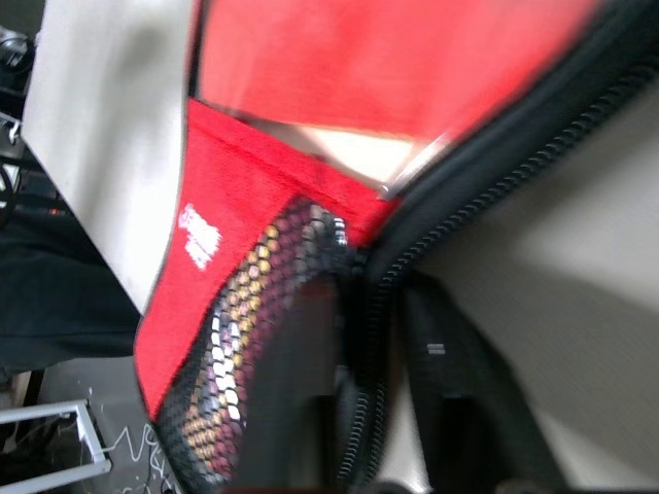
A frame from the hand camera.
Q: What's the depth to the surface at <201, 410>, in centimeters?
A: 13.4
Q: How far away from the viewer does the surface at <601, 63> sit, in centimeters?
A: 6.9
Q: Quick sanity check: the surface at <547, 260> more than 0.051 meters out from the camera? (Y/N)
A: Y
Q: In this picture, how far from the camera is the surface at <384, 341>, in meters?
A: 0.090
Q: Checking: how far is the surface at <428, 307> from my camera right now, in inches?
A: 3.0
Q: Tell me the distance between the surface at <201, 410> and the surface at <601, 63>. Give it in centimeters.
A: 14.0
